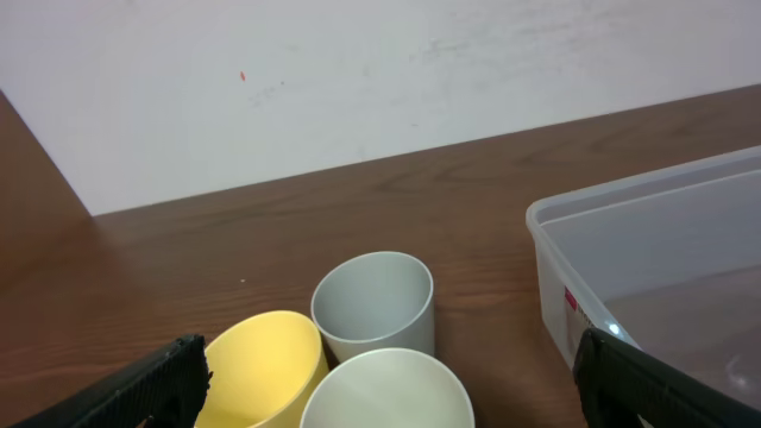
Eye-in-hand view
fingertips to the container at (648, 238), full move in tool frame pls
19.0 cm to the right, 6.4 cm down and 16.9 cm forward
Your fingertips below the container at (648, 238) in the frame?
yes
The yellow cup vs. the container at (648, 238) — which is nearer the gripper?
the yellow cup
